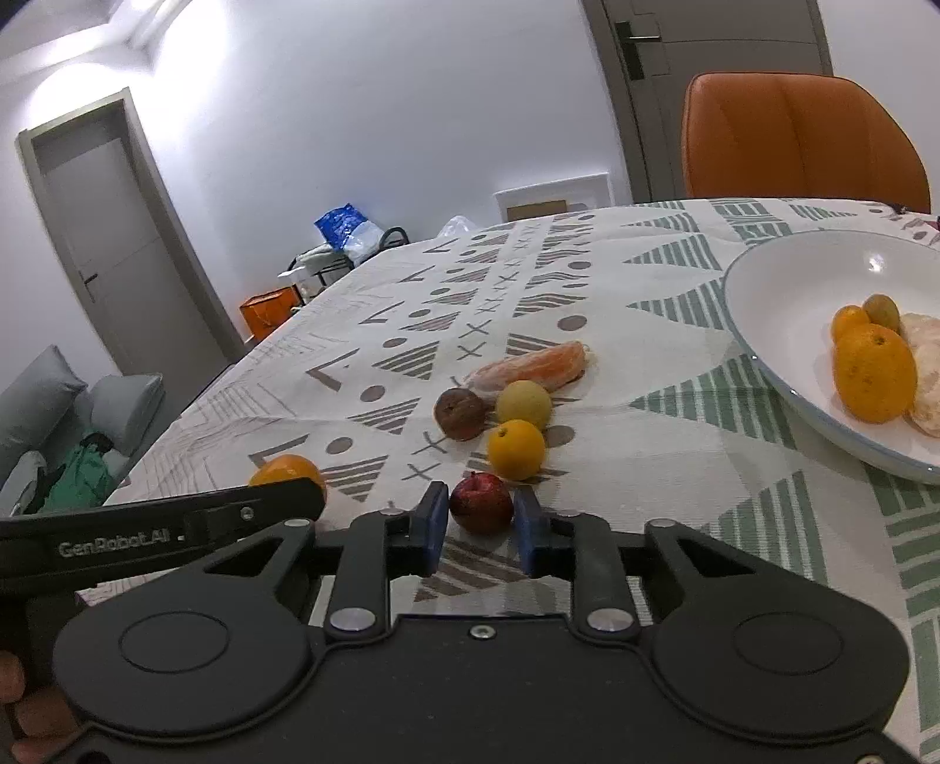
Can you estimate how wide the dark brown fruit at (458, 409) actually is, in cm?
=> 2.5 cm
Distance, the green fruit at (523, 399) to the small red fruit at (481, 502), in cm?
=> 6.1 cm
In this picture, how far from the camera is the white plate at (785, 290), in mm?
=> 197 mm
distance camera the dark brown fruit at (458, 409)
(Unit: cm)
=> 20.4 cm
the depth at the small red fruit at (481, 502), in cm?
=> 14.6 cm
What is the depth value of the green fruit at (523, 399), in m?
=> 0.194 m
